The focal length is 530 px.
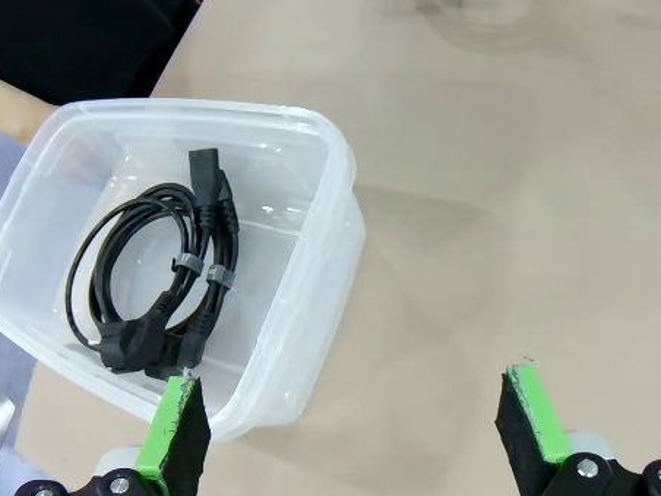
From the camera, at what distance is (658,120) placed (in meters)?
0.36

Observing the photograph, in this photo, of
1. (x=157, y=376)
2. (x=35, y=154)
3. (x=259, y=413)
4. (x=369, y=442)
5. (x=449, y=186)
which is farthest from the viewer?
(x=35, y=154)

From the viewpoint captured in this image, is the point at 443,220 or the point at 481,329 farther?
the point at 443,220

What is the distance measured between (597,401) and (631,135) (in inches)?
8.24

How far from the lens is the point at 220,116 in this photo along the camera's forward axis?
36.7cm

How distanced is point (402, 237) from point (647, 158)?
203 mm

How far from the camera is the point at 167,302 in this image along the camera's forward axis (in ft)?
1.20

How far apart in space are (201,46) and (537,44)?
0.39 m

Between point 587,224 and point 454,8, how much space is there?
264mm

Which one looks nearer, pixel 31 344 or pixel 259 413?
pixel 259 413

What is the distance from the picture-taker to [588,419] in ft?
0.99

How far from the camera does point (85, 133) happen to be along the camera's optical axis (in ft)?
1.51

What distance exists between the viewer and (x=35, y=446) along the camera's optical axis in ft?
1.48

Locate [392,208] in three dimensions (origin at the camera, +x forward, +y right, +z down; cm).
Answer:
(41.4, 4.9, -3.1)

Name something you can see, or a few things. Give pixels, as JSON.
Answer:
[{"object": "bin", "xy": [312, 329]}]

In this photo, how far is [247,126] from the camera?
1.175ft

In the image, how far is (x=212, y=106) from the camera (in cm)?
37.0

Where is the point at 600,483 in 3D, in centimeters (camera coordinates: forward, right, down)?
(8.6, 5.1, 4.5)
